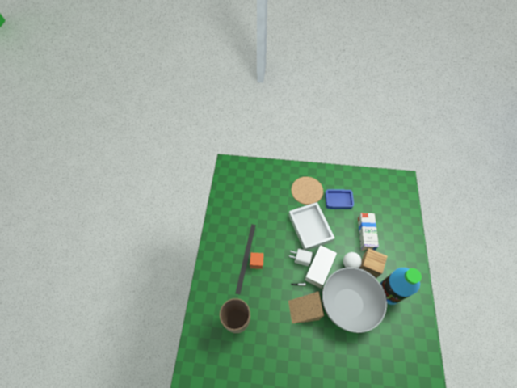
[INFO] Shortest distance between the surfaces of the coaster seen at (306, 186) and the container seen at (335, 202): 0.7 cm
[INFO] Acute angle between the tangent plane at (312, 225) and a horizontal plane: 0°
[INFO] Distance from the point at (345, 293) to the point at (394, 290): 12.1 cm
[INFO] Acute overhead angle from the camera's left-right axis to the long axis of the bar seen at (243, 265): 78°
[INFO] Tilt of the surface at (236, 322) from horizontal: 0°
